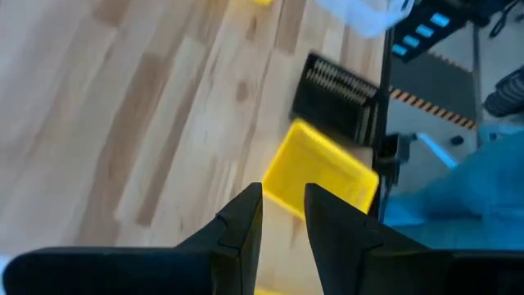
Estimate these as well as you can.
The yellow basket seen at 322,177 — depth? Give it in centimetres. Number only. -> 42.8
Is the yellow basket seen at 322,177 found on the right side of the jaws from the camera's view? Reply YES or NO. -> YES.
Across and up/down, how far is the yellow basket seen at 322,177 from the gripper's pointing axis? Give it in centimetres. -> right by 8.4, down by 13.2
